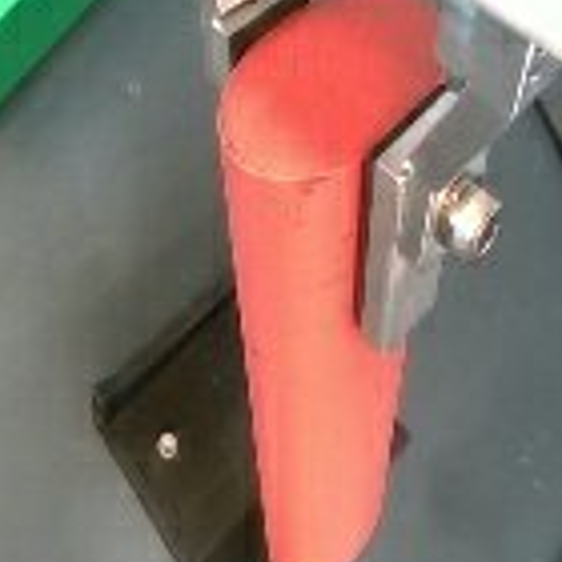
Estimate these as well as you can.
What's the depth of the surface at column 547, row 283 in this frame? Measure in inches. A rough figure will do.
Close to 16 inches.

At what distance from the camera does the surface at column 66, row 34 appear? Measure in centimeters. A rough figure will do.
36 centimeters, roughly.

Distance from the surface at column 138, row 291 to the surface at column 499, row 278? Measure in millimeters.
Estimated: 226 millimeters.

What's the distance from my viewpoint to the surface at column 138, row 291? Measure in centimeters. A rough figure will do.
It's 34 centimeters away.

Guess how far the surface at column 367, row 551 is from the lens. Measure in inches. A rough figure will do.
Somewhere near 13 inches.

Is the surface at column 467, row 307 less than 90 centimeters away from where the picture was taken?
yes

